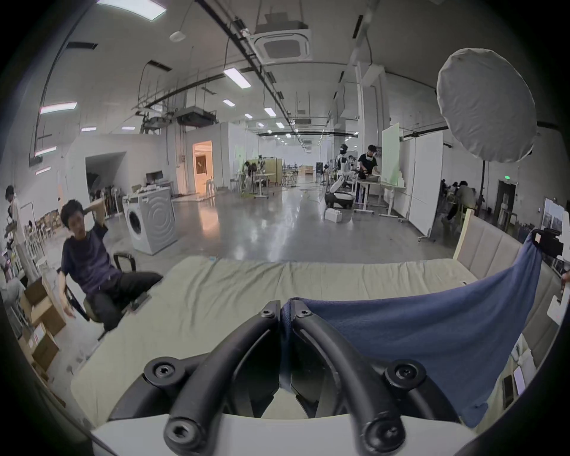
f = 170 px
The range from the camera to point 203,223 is 3.20m.
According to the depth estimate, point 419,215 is 2.41m from the camera.
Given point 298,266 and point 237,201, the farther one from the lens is point 237,201.
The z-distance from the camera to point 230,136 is 5.91m.
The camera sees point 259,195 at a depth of 5.33m.
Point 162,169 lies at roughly 5.77m from the camera.
